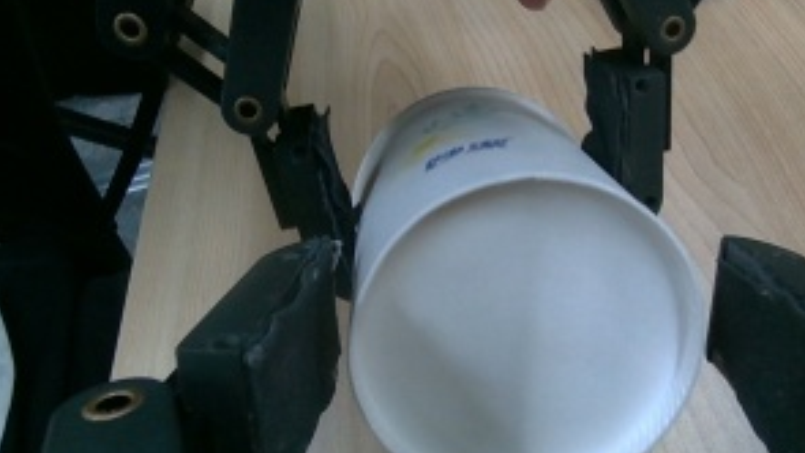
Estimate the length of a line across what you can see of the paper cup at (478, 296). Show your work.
Actual size: about 5.0 cm
Edge pixels: (356, 296), (702, 296)
Size in pixels = 702 - 356 = 346 px
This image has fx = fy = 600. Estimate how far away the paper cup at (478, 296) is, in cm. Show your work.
Distance from the camera = focal length * actual size / size in pixels = 600 * 5.0 / 346 = 8.7 cm
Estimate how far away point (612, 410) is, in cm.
11.2
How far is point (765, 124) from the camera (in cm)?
25.0
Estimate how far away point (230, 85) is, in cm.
9.1
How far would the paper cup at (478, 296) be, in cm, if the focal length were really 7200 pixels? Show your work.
Distance from the camera = focal length * actual size / size in pixels = 7200 * 5.0 / 346 = 104.0 cm
